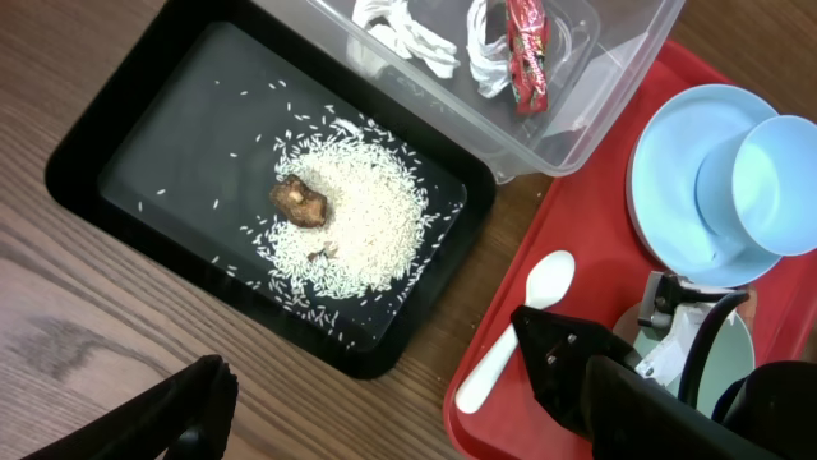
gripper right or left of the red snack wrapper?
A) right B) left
B
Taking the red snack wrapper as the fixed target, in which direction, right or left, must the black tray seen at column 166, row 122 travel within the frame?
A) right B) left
A
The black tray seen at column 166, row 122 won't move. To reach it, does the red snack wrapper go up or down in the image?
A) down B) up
A
